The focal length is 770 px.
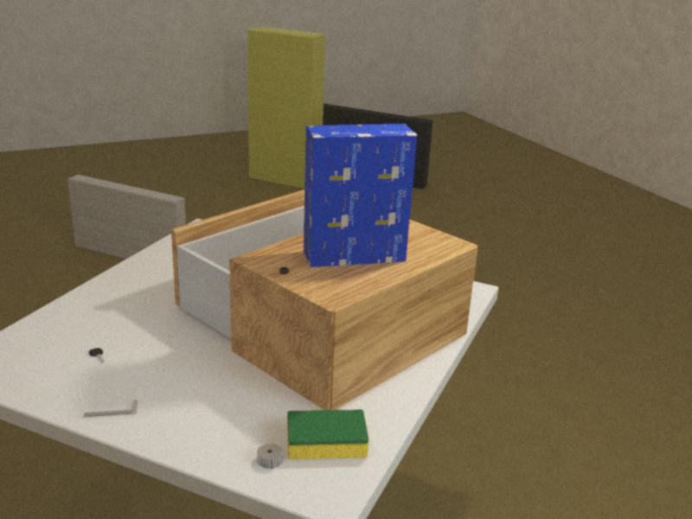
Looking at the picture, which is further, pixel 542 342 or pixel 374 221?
pixel 542 342

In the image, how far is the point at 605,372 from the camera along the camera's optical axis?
2410 mm

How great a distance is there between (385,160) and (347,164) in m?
0.06

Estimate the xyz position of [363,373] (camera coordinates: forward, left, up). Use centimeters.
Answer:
(114.6, -2.6, -17.0)

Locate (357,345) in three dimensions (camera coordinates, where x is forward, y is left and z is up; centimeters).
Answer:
(111.1, -1.7, -12.5)

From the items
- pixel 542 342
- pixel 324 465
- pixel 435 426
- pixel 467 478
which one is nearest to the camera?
pixel 324 465

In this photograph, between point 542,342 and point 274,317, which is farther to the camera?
point 542,342

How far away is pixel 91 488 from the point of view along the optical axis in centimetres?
184.7

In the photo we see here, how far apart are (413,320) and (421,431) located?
0.98 meters

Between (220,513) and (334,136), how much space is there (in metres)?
1.07

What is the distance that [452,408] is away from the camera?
86.68 inches

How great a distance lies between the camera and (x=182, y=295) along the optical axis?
1.34 meters

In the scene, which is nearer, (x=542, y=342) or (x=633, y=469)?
(x=633, y=469)

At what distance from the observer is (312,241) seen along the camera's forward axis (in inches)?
45.38

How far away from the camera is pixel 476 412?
2.19m

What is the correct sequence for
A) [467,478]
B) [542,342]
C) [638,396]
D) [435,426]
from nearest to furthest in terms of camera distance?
[467,478]
[435,426]
[638,396]
[542,342]

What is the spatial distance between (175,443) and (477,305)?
25.27 inches

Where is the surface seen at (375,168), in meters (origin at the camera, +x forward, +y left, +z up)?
(1.125, -0.044, 0.134)

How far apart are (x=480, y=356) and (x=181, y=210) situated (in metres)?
1.21

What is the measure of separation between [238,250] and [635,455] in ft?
4.20

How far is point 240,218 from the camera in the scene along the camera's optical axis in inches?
55.04

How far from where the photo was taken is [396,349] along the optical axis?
1191 millimetres

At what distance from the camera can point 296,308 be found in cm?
110.1
